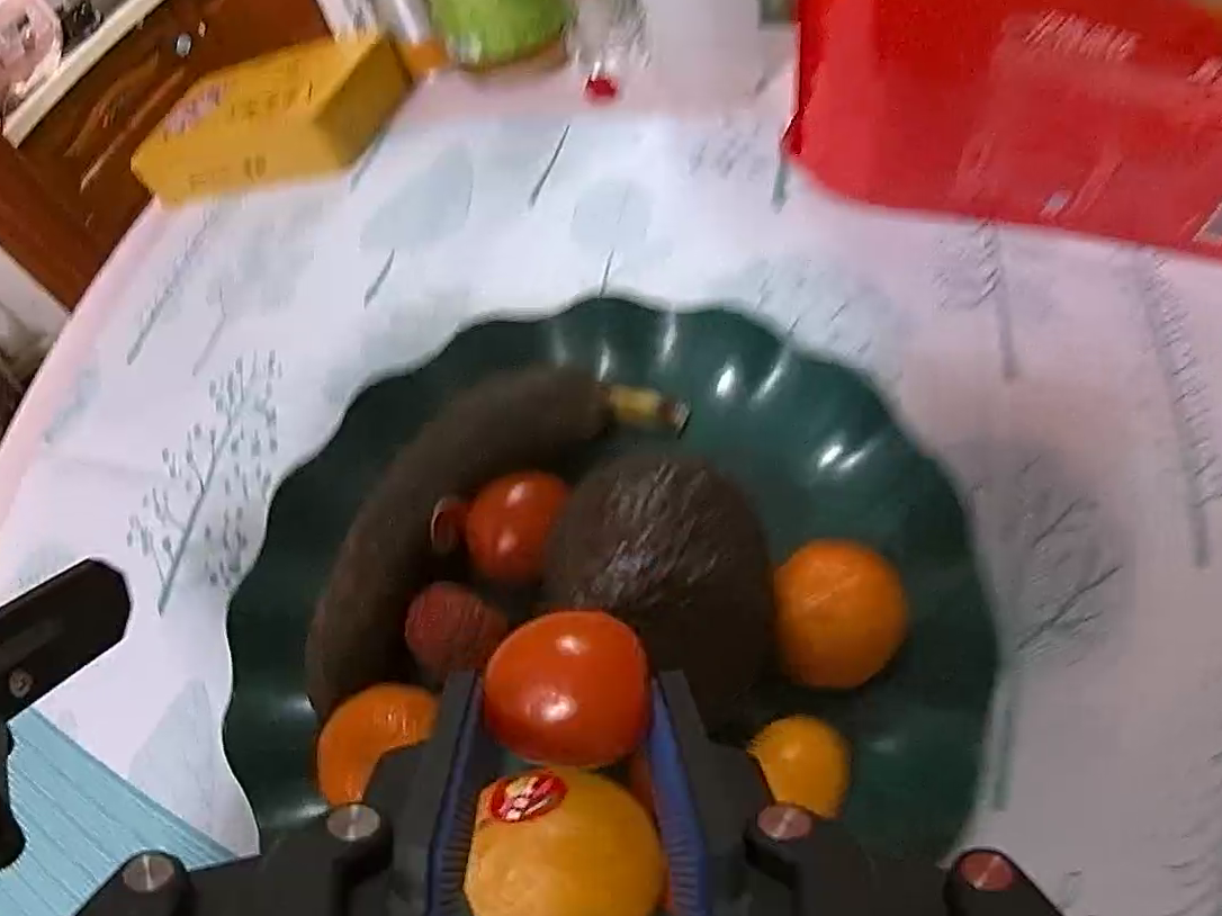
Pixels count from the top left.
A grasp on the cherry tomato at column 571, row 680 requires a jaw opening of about 2.8 centimeters.
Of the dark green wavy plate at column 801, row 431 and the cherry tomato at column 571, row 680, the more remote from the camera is the dark green wavy plate.
